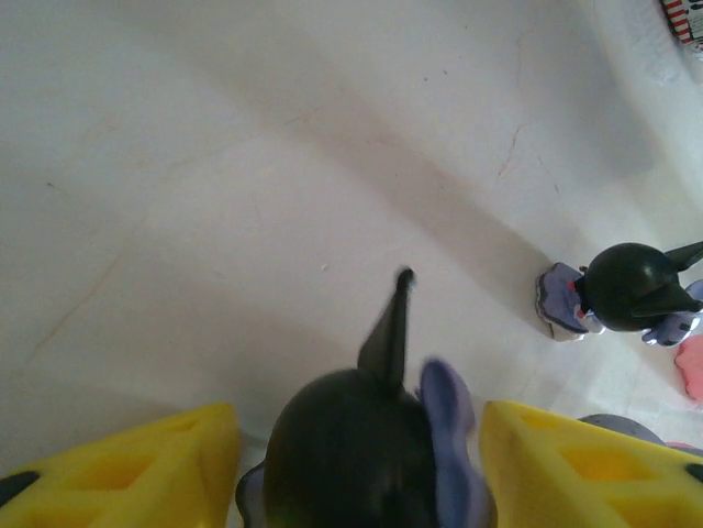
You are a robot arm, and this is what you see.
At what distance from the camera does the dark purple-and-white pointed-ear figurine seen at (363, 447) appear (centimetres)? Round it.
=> About 7 centimeters from the camera.
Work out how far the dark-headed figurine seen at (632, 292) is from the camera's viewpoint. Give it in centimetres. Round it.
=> Roughly 15 centimeters from the viewpoint.
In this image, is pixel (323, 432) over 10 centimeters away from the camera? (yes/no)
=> no
